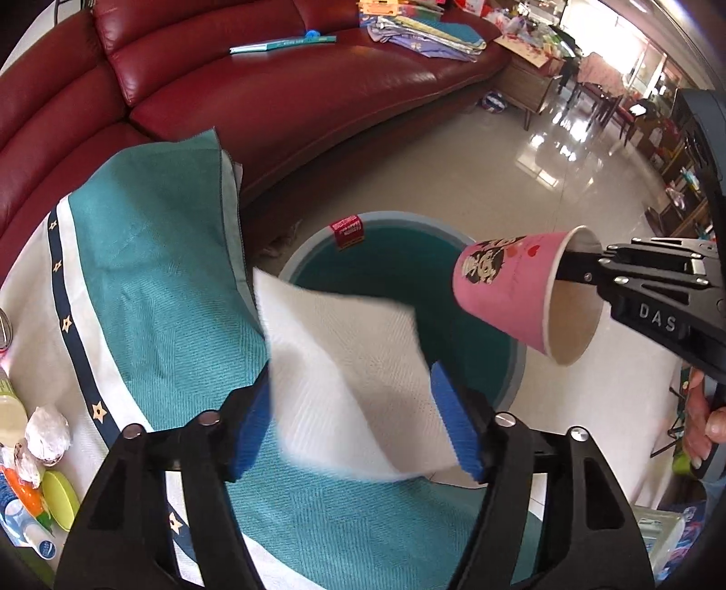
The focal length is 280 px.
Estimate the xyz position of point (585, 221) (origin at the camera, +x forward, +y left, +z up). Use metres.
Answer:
(0.955, -1.096, 0.350)

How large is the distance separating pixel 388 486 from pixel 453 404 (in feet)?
0.24

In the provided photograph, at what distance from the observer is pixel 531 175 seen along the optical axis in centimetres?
103.9

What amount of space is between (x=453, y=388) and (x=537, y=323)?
0.160 feet

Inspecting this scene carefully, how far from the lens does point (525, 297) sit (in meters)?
0.11

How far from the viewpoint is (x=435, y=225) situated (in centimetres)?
26.8

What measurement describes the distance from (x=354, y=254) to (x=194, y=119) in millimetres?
409

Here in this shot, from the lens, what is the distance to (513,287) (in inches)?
4.58

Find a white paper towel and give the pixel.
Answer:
(345, 363)

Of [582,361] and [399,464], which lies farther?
[582,361]

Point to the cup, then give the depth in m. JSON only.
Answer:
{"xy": [504, 291], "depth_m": 0.123}

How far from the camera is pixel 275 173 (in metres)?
0.43

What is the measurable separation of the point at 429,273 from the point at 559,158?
5.436 feet

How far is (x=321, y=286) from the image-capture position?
290mm

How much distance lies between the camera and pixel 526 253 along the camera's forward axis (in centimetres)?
11.5

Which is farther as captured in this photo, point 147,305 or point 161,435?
point 147,305

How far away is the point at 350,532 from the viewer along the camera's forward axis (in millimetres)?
109

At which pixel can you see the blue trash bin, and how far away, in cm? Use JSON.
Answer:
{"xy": [517, 363], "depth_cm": 21.1}

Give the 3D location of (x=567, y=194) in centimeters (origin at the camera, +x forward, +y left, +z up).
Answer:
(103.1, -106.7, 50.6)

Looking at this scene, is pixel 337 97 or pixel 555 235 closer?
pixel 555 235
